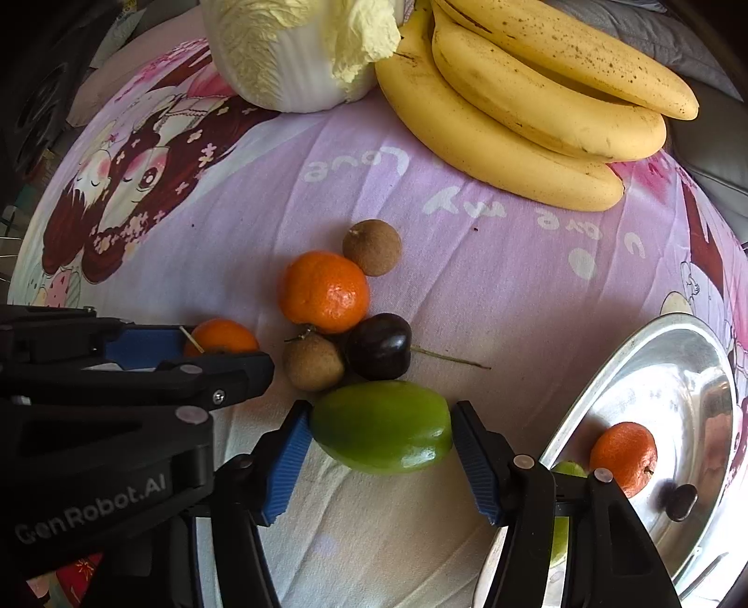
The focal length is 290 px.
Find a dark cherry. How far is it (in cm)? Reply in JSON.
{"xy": [379, 344], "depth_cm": 10.7}
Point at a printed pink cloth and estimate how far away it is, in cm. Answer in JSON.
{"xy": [491, 280], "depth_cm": 12.5}
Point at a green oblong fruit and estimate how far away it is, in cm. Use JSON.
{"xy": [380, 432], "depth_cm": 9.0}
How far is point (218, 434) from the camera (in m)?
0.12
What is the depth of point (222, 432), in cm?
12.0
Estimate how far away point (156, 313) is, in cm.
12.9
